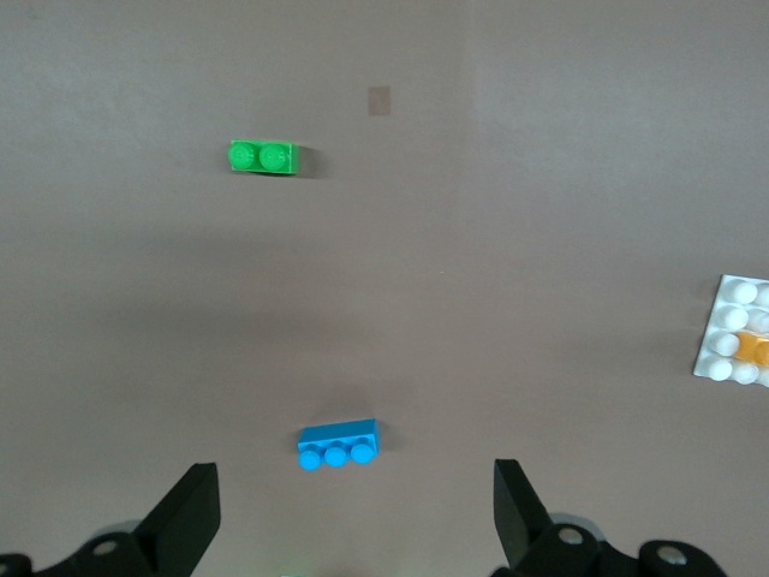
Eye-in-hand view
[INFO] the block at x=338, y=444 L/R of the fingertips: left
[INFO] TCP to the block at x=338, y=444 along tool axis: 386 millimeters
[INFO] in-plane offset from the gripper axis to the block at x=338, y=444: 51 millimeters to the left, 154 millimeters down
